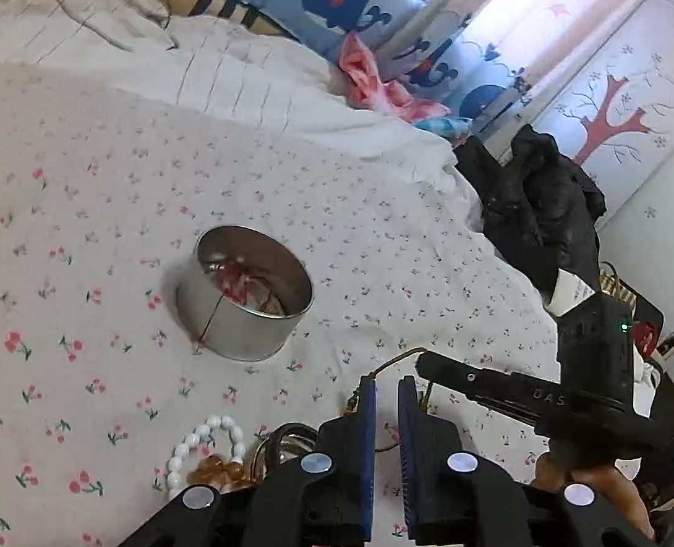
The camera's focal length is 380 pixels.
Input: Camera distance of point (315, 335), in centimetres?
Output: 32.0cm.
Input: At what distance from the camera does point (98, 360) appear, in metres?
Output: 0.186m.
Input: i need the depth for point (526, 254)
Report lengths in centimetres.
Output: 87.3cm.
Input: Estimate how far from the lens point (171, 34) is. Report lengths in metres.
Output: 0.655m.
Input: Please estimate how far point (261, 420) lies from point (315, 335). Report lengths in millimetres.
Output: 102mm.
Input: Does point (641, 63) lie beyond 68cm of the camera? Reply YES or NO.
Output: YES.
